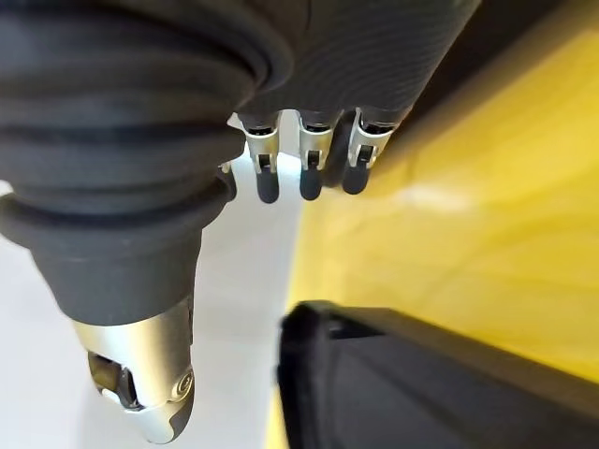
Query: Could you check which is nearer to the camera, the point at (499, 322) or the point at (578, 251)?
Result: The point at (578, 251).
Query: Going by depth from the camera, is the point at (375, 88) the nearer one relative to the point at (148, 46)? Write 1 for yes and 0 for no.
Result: 0
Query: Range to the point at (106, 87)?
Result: About 4.5 centimeters.
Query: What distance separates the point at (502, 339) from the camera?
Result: About 14.6 centimeters.
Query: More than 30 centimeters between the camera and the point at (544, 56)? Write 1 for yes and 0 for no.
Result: 0
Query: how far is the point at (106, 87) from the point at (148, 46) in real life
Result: About 0.9 centimeters.
